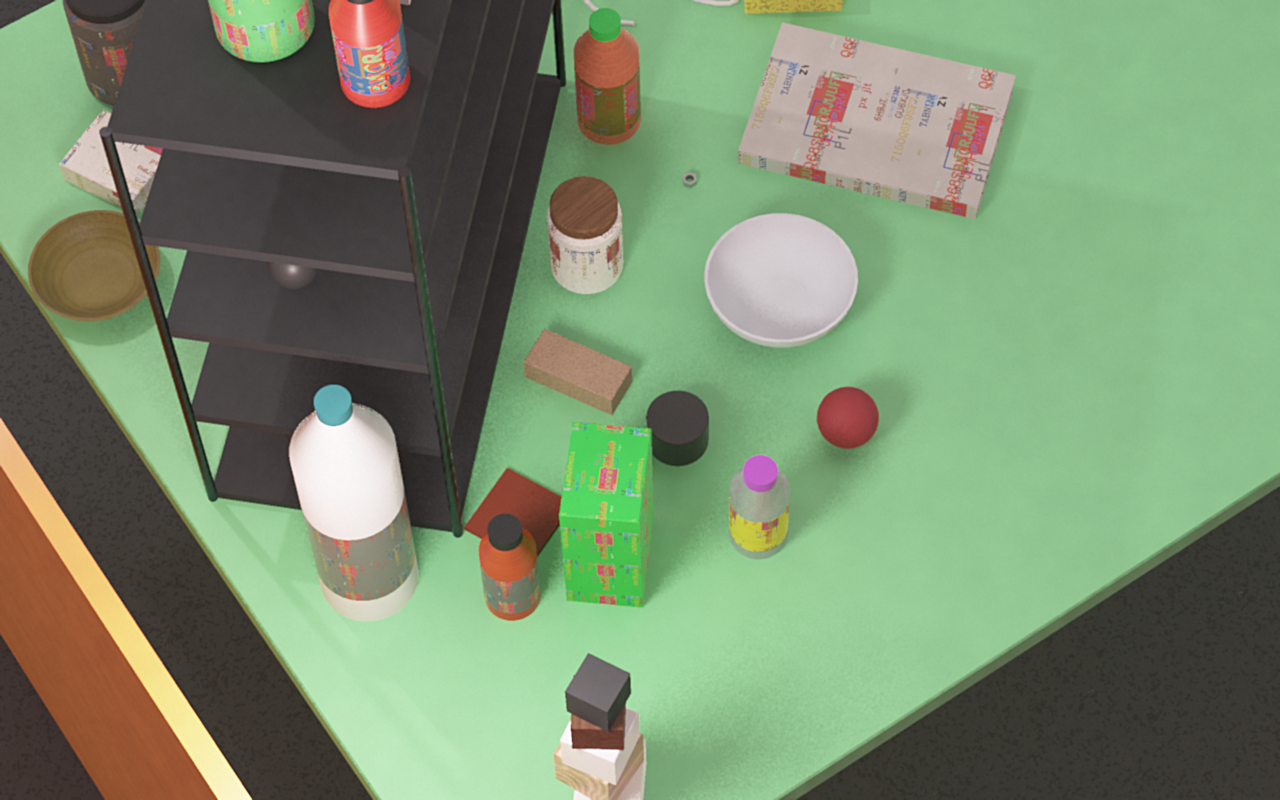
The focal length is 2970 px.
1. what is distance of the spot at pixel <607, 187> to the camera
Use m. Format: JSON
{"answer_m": 2.73}
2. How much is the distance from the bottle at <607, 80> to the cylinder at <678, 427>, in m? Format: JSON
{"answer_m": 0.35}
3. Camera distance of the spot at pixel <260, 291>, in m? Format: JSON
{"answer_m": 2.47}
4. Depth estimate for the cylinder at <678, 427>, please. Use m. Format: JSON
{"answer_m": 2.68}
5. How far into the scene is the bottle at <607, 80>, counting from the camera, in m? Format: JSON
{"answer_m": 2.80}
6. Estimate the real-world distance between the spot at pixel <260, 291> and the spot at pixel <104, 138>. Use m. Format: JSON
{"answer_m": 0.29}
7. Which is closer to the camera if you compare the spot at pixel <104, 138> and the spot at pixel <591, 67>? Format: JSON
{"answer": "spot at pixel <104, 138>"}
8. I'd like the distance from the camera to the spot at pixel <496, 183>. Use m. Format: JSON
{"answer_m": 2.69}
